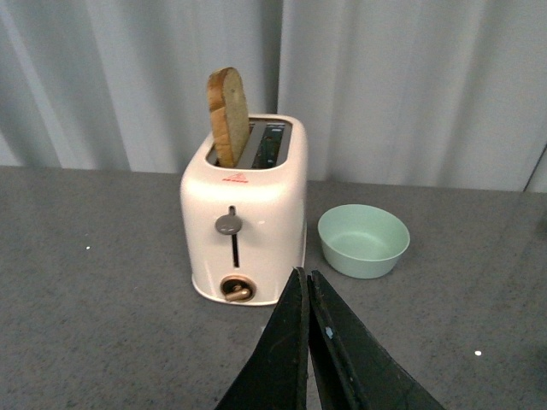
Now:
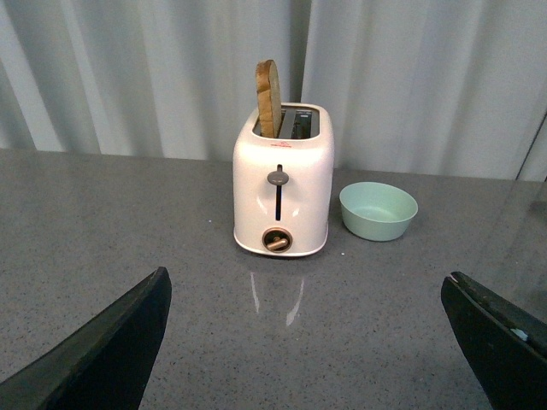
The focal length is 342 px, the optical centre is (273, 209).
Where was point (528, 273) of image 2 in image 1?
[541, 320]
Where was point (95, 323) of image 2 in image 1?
on the gripper
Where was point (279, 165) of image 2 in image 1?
[232, 206]
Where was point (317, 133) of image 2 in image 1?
[284, 159]
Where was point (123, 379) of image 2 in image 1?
on the gripper
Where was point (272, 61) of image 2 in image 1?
[230, 70]
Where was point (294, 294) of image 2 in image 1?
hidden
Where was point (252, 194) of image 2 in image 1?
[205, 237]
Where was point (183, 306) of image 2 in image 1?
[121, 376]
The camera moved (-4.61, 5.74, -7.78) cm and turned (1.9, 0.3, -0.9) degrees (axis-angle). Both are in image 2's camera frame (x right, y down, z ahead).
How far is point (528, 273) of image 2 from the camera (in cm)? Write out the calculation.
Same point in image 1: (541, 320)
Lens distortion: small
Corrected for the turn = (541, 320) rotated by (-1.9, -0.3, 0.9) degrees = (539, 336)
Parallax in y = 336 - 273 = 63 px
Pixels from centre = 336 - 209 = 127 px
Depth = (focal length × move down - pixels from centre × move ahead) / parallax = (342 × 5.74 - 127 × (-7.78)) / 63 = (1963.08 - (-988.06)) / 63 = 2951.14 / 63 = 46.8 cm
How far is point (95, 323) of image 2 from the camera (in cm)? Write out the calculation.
Same point in image 1: it moves with the camera, so can't triangulate
Depth by eye ≈ 7.4 cm
